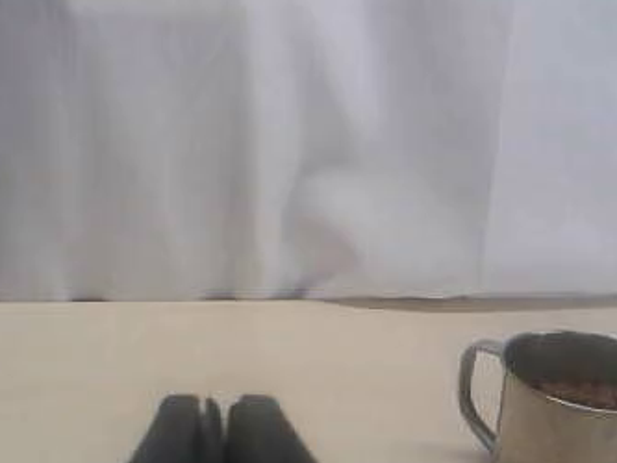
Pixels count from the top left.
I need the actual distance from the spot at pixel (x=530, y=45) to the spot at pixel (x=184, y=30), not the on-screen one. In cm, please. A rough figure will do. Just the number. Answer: 24
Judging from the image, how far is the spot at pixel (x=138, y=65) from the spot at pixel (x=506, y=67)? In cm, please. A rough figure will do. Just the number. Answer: 26
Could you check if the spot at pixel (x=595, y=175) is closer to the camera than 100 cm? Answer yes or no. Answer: yes
